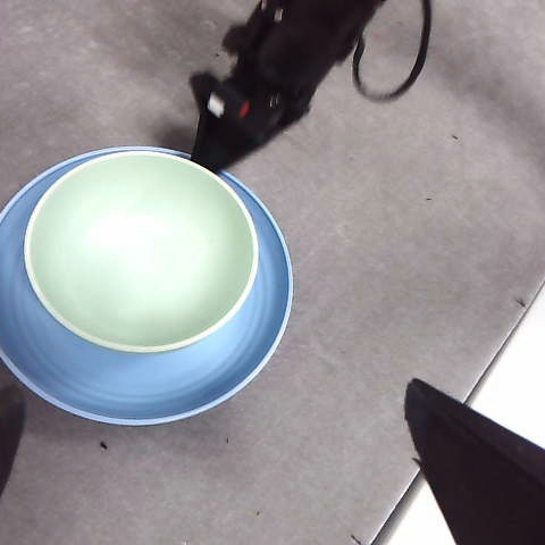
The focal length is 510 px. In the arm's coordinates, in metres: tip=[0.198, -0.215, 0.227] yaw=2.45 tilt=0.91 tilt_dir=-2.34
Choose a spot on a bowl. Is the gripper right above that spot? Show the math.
Bowl: pixel (140, 249)
Spot straight below the gripper: (186, 509)
Gap right in the image: about -0.037 m
Gap up in the image: about 0.153 m
Image right, in the arm's axes = (cos(yaw), sin(yaw)) = (cos(2.45), sin(2.45)) = (-0.770, 0.638)
Image up, in the arm's axes = (-sin(yaw), cos(yaw)) = (-0.638, -0.770)
Move = gap right * image right + gap up * image up = -0.037 * (-0.770, 0.638) + 0.153 * (-0.638, -0.770) = (-0.069, -0.141) m
New position = tip + move = (0.198, -0.215) + (-0.069, -0.141) = (0.129, -0.356) m
Length of the move = sqrt((-0.069)^2 + (-0.141)^2) = 0.157 m
Lined up (within 0.02 m)? 0.157 >= 0.02, so no
